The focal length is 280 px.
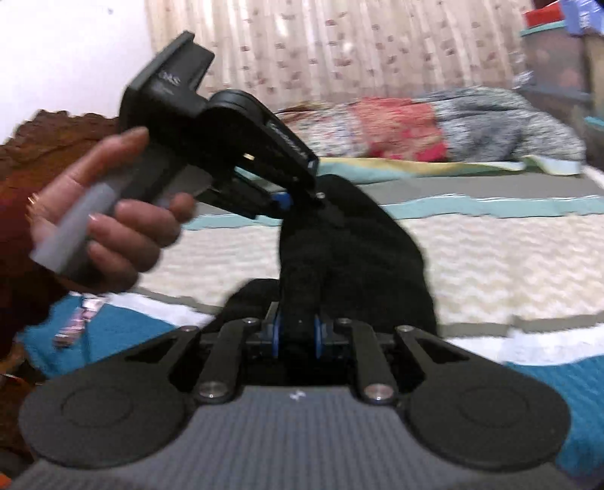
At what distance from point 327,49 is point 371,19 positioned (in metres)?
0.268

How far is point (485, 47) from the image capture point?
832 millimetres

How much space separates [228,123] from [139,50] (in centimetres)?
164.7

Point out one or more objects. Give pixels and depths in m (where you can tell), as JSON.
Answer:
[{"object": "beige curtain", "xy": [339, 49], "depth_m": 1.063}, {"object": "black pants", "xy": [351, 245]}, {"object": "bedspread", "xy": [509, 256], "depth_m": 0.320}]

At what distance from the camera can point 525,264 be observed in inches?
11.54

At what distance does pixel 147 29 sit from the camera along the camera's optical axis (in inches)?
42.88

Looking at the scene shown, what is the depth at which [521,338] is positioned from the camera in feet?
0.670

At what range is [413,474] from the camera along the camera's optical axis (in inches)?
1.29

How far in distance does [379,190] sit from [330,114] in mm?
453

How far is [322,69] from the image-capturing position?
1.136 meters

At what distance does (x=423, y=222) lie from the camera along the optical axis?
466mm

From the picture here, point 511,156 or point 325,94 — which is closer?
point 511,156

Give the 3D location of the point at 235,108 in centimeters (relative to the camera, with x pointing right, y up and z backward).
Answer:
(-3.3, 7.0, -12.7)

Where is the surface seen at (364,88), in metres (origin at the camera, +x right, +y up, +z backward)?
(0.295, 0.741, -1.141)

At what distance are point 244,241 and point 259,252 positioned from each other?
75 mm

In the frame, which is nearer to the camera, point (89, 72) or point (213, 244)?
point (213, 244)

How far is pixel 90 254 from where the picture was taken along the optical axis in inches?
4.77

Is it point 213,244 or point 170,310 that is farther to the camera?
point 213,244
